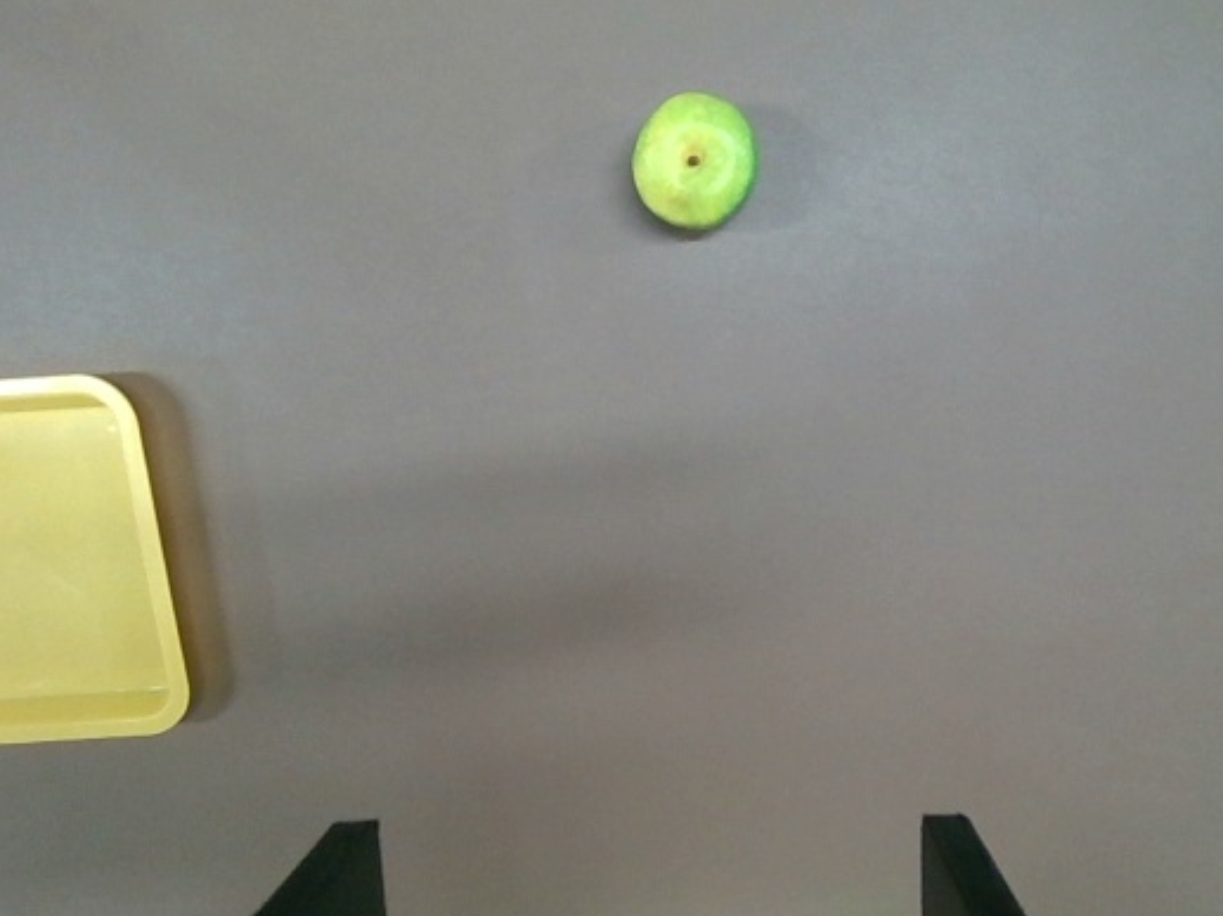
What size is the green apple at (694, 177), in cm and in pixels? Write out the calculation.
True span: about 7.8 cm
Edge pixels: (694, 93), (694, 228)
Span in the image = 228 - 93 = 135 px
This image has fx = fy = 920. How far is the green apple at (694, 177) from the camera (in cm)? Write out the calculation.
Distance from the camera = focal length * true span / span in the image = 920 * 7.8 / 135 = 53.2 cm
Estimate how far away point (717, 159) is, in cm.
54.5
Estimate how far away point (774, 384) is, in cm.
63.5
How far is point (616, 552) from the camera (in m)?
0.662
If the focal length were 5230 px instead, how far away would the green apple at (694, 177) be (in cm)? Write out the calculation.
Distance from the camera = focal length * true span / span in the image = 5230 * 7.8 / 135 = 302.2 cm
